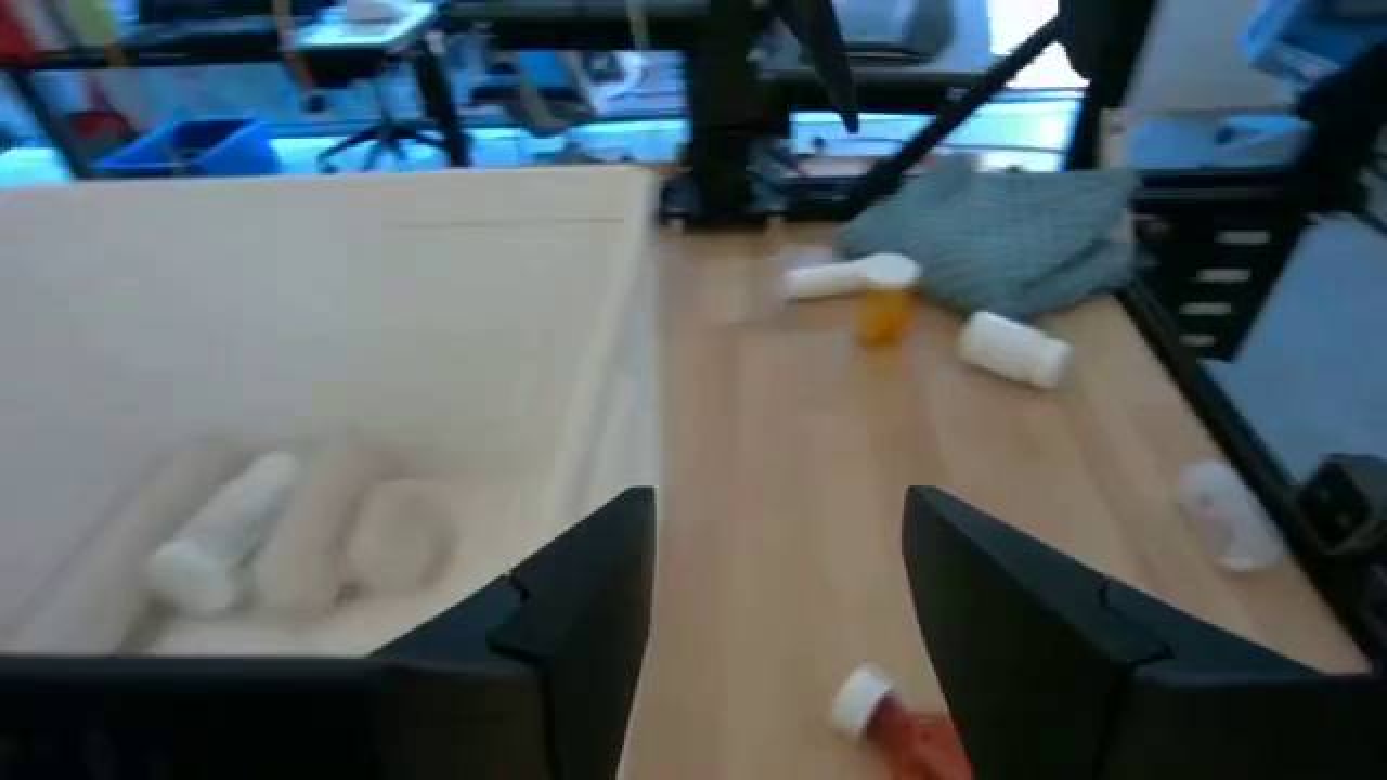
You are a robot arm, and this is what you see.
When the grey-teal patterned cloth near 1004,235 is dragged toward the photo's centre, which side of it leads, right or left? left
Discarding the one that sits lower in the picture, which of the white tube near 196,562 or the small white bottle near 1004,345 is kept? the small white bottle
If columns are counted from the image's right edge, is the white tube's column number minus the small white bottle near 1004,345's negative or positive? positive
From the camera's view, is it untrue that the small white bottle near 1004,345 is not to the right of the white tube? yes
